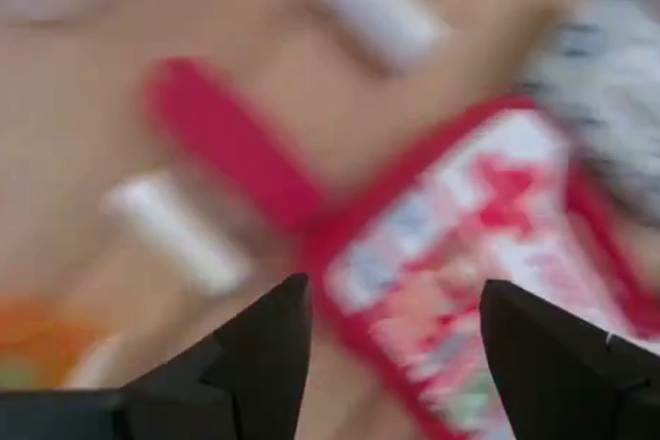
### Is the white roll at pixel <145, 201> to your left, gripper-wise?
Yes

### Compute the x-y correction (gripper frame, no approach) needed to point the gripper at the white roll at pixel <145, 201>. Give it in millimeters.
Left: 130 mm and down: 28 mm.

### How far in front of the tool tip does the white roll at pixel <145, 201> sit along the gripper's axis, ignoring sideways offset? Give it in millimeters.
Approx. 154 mm.

